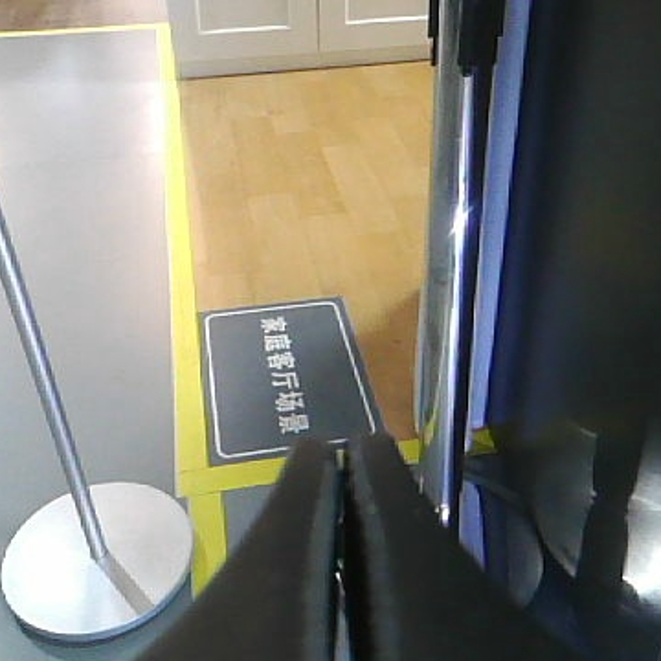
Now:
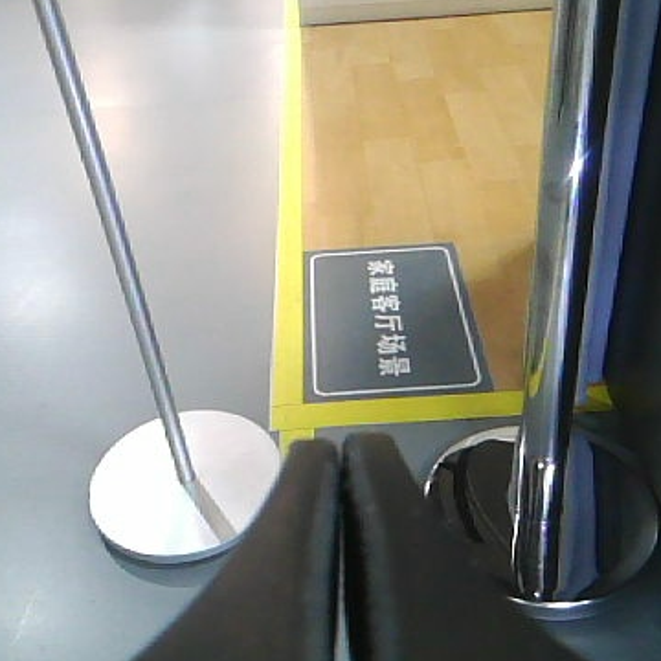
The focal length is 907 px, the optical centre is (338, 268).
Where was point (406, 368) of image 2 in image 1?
[305, 424]
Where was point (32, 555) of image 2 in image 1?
out of view
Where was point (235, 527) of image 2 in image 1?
[151, 598]
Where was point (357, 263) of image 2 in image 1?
[250, 321]
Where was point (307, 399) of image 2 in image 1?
[212, 462]
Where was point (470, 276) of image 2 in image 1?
[359, 329]
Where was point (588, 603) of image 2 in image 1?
hidden
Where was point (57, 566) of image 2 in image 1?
out of view
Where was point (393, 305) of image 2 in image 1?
[289, 362]
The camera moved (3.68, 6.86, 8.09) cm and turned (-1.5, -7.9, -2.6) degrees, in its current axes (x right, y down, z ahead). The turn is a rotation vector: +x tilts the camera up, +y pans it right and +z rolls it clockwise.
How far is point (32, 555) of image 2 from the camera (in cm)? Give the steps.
In image 1: out of view, so can't triangulate
Estimated depth ~ 124.4 cm
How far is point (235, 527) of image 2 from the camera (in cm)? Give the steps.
In image 1: (151, 598)
Lens distortion: small
Corrected for the turn = (151, 598) rotated by (1.5, 7.9, 2.6) degrees = (266, 559)
Parallax in y = 559 - 527 = 32 px
Pixels from centre = 559 - 268 = 291 px
Depth = (focal length * move down - pixels from centre * move ahead) / parallax = (907 * 6.86 - 291 * 8.09) / 32 = (6222.02 - 2354.19) / 32 = 3867.83 / 32 = 120.9 cm
